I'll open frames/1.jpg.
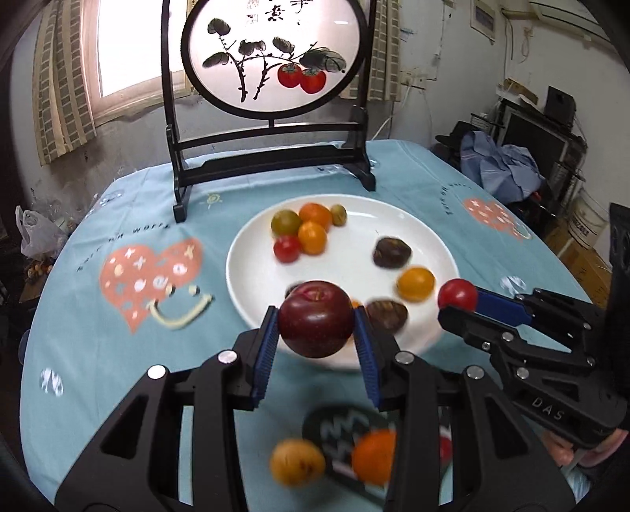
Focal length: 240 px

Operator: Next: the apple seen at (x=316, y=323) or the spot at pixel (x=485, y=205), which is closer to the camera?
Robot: the apple seen at (x=316, y=323)
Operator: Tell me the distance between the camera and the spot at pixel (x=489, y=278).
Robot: 265 millimeters
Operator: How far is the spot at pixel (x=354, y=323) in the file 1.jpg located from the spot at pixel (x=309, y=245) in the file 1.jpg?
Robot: 173 millimeters
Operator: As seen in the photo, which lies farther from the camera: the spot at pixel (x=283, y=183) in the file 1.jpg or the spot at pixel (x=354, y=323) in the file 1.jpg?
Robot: the spot at pixel (x=283, y=183) in the file 1.jpg
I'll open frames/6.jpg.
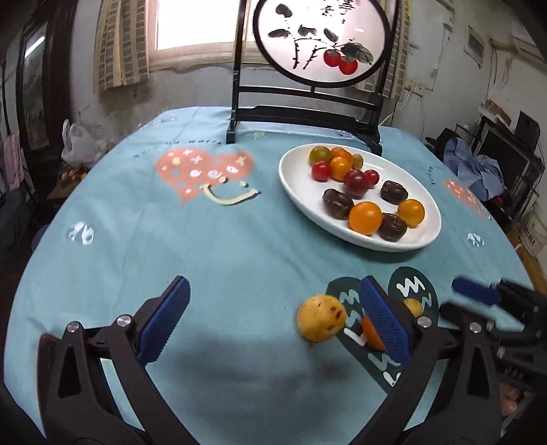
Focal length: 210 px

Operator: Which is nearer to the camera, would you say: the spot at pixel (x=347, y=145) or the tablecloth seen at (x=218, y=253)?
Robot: the tablecloth seen at (x=218, y=253)
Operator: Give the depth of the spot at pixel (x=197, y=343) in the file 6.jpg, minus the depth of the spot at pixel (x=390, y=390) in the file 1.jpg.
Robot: 68 millimeters
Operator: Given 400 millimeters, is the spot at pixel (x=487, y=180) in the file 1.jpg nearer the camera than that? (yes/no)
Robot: no
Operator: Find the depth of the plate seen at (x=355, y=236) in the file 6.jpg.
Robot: 190 millimeters
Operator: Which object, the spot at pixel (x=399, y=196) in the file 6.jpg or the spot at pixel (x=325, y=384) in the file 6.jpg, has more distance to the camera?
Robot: the spot at pixel (x=399, y=196) in the file 6.jpg
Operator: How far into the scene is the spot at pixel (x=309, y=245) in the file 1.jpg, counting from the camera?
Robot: 279 millimeters
